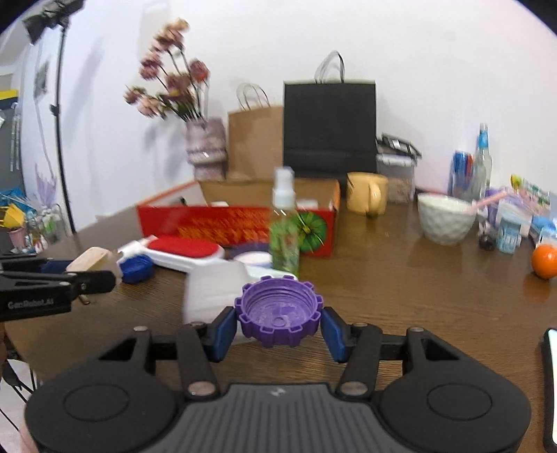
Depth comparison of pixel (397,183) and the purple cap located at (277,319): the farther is pixel (397,183).
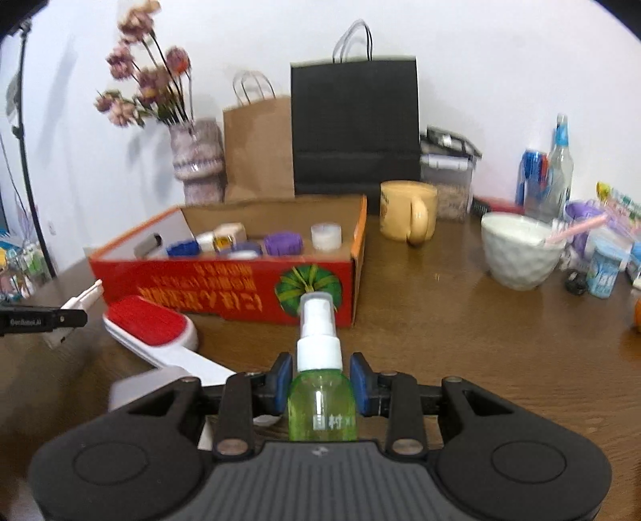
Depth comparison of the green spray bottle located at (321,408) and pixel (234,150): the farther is pixel (234,150).
